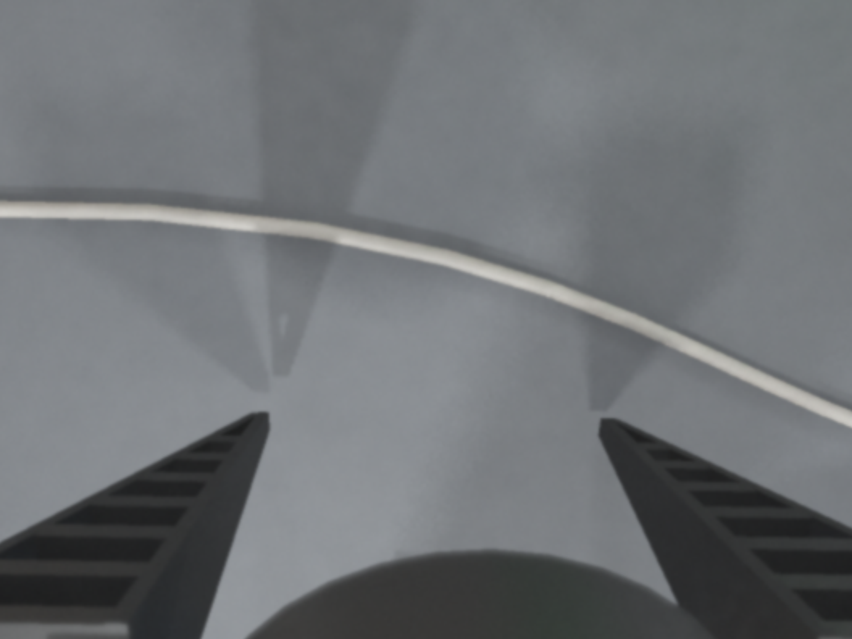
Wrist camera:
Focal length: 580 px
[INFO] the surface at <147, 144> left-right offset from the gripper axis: left: 7.1cm
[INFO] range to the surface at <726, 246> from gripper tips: 8.6cm
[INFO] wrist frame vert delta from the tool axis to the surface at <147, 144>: up: 7.1cm
